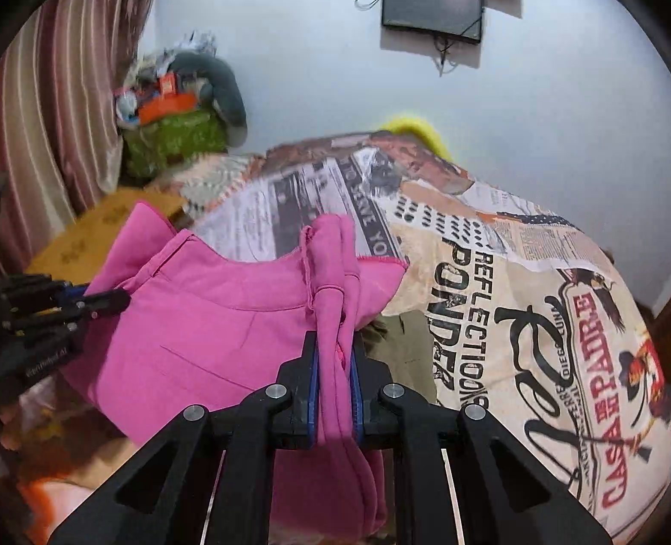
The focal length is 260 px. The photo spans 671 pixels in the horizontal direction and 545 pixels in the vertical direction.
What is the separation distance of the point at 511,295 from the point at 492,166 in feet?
3.366

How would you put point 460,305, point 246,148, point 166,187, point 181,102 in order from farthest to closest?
point 246,148, point 181,102, point 166,187, point 460,305

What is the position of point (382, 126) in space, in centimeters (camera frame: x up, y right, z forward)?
(67.3, 21.7, 107.1)

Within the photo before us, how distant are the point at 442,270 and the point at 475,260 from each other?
0.162ft

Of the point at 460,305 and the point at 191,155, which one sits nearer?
the point at 460,305

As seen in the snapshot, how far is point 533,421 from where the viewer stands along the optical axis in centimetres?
13.8

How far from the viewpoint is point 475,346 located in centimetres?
21.3

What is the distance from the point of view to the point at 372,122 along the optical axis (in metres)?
1.076

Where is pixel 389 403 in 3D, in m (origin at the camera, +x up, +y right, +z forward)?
(-0.039, 0.016, 0.071)

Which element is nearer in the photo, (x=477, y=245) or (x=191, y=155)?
(x=477, y=245)

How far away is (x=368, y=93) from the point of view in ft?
3.248

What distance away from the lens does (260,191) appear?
396 mm

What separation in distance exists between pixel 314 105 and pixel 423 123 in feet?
1.727

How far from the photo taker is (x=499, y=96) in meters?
0.765

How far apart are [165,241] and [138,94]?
1.376 meters

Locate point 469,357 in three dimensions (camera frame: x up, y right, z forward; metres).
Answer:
(-0.073, 0.117, 0.200)

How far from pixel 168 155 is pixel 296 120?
67.2cm

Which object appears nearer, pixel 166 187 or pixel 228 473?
pixel 228 473

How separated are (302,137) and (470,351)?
4.334 feet

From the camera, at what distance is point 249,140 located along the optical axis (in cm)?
134.2

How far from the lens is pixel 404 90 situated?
927 mm

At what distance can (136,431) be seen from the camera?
11.0 cm

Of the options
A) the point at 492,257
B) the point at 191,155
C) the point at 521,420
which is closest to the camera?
the point at 521,420
